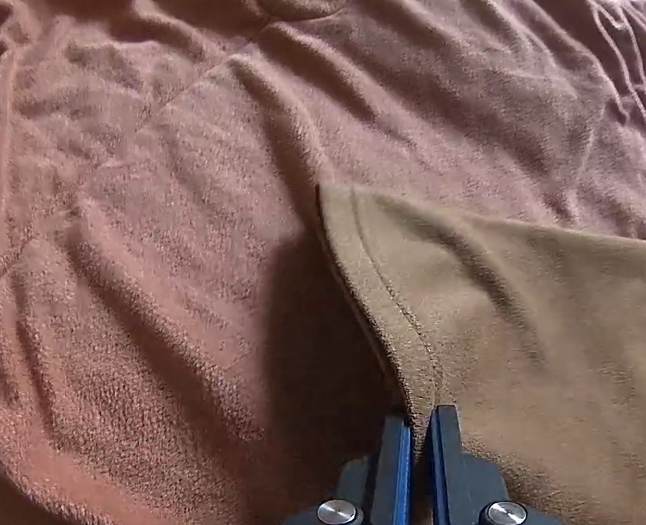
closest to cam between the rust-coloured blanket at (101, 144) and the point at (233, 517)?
The point at (233, 517) is in front.

